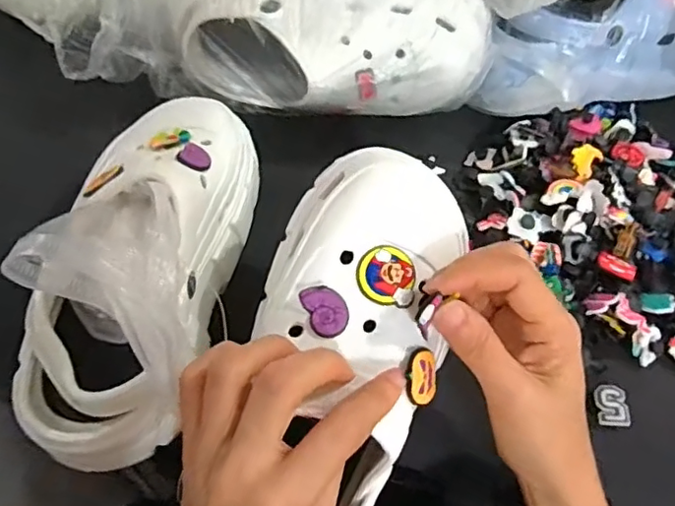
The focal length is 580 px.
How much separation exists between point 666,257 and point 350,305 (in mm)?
289

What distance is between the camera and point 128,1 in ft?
1.427

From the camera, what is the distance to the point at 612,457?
2.562ft

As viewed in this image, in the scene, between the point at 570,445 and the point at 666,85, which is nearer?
the point at 570,445

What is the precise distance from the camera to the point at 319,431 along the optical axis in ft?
0.810

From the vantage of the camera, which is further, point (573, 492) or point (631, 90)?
point (631, 90)

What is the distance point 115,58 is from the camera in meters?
0.480

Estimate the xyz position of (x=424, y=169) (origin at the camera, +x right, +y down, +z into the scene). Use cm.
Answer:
(4.8, -4.6, 32.0)

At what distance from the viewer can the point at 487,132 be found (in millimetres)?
513

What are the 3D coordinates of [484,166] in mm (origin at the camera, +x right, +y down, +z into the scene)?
(124, -73, 486)

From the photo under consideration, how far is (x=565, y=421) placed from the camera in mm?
285

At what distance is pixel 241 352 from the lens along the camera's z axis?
0.841ft

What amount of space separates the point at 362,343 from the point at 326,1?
0.267 meters

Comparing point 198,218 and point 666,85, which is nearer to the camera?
point 198,218

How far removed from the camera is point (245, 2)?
1.427 ft

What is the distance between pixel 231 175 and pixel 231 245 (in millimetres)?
47

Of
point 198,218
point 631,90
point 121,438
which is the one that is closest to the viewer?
point 121,438

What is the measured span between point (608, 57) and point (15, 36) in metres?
0.581

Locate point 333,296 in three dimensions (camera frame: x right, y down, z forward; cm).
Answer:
(-0.2, 2.2, 29.3)

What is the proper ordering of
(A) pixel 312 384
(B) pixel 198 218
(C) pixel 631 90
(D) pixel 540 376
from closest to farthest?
(A) pixel 312 384
(D) pixel 540 376
(B) pixel 198 218
(C) pixel 631 90

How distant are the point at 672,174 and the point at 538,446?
1.080 ft

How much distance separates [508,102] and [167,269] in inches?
13.27

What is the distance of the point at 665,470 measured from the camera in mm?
736
